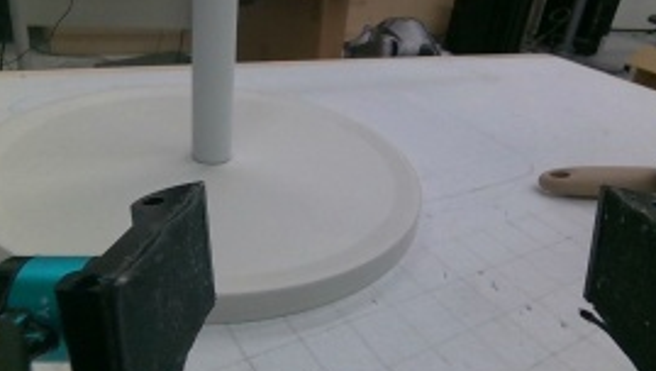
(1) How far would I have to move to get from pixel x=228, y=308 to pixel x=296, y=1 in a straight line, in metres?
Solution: Roughly 2.246 m.
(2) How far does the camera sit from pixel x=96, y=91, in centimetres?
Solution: Approximately 33.0 cm.
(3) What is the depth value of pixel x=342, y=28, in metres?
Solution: 2.445 m.
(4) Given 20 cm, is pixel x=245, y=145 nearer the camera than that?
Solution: No
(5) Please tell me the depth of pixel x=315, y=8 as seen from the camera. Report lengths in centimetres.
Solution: Roughly 224.5 cm.
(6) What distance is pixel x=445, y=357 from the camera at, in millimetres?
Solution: I'd say 183 mm.
